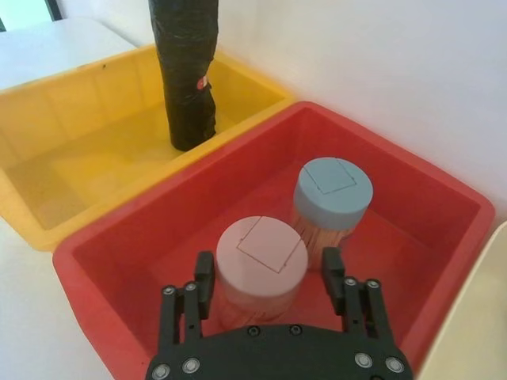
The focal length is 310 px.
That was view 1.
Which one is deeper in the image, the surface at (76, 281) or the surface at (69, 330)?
The surface at (69, 330) lies farther out.
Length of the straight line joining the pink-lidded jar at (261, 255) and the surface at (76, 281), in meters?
0.096 meters or so.
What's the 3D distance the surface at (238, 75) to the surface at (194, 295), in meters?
~0.244 meters
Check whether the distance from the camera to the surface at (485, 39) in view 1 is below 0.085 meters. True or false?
False
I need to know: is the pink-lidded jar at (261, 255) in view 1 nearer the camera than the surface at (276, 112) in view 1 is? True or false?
True
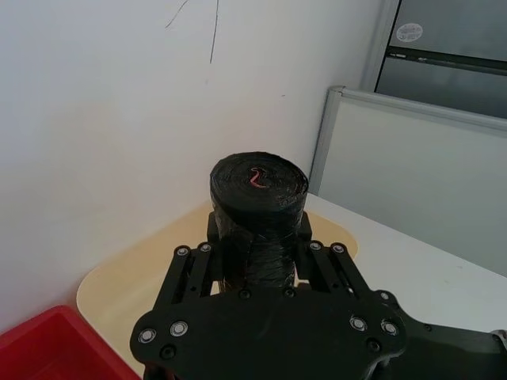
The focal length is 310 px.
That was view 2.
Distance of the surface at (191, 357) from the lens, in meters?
It's 0.090 meters away.
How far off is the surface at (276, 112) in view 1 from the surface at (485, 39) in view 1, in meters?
Straight line: 0.143 meters.
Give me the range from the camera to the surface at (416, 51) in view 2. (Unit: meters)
Estimated at 0.877 meters.
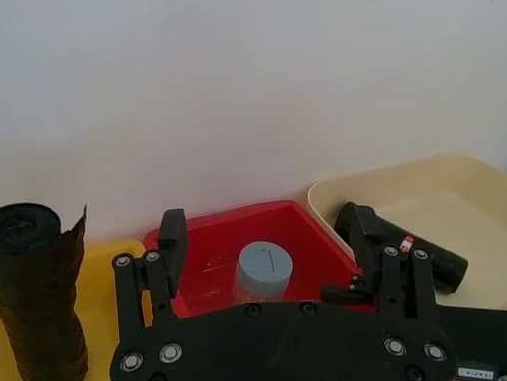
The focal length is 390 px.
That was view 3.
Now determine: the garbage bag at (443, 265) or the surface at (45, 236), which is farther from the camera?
The garbage bag at (443, 265) sits farther back.
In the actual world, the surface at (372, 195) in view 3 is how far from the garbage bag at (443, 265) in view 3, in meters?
approx 0.126 meters
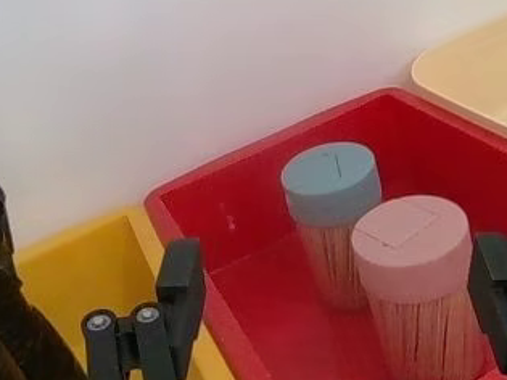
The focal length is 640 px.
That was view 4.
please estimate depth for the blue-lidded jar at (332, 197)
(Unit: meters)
It's about 0.304 meters away.
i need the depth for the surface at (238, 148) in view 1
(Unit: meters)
About 0.231 meters from the camera.
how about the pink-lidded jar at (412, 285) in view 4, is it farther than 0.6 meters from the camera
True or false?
False
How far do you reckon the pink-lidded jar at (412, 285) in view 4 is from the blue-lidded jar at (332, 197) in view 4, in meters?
0.073 meters
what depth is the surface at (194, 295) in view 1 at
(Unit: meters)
0.140 meters from the camera.
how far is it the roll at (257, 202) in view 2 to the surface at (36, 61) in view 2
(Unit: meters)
Roughly 0.235 meters in a straight line.
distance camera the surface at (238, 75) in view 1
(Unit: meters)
0.320 meters.
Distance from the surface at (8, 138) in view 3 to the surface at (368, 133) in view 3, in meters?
Around 0.370 meters, point to point.
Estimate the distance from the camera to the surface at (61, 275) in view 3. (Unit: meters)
0.238 meters or so.
